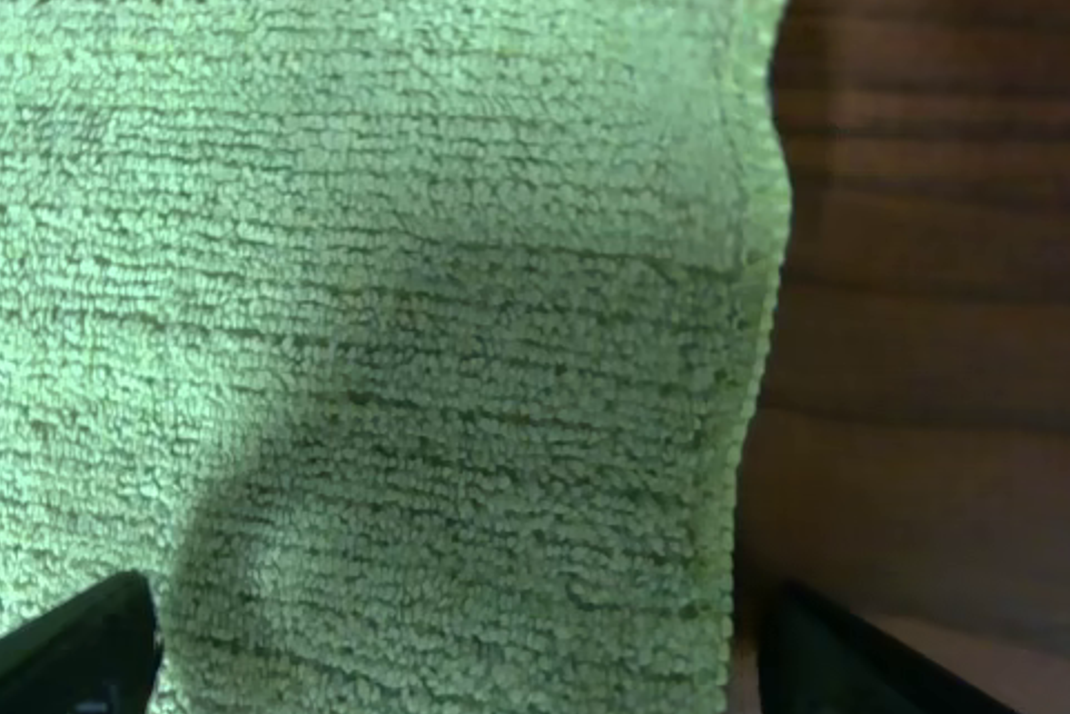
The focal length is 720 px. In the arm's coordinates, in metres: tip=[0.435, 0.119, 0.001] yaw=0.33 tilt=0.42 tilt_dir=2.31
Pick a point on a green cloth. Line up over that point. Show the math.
Green cloth: pixel (263, 274)
Going straight down, the gripper lands at: (461, 611)
Offset right in the picture ≈ -0.030 m
Offset up in the picture ≈ 0.048 m
Picture right, in the arm's axes = (cos(yaw), sin(yaw)) = (cos(0.33), sin(0.33)) = (0.946, 0.324)
Picture up, in the arm's axes = (-sin(yaw), cos(yaw)) = (-0.324, 0.946)
Move = offset right × picture right + offset up × picture up = -0.030 × (0.946, 0.324) + 0.048 × (-0.324, 0.946) = (-0.044, 0.036) m
New position = tip + move = (0.435, 0.119) + (-0.044, 0.036) = (0.391, 0.155) m
Length of the move = √((-0.044)² + 0.036²) = 0.057 m
Already lined up (within 0.02 m)? 0.057 ≥ 0.02, so no
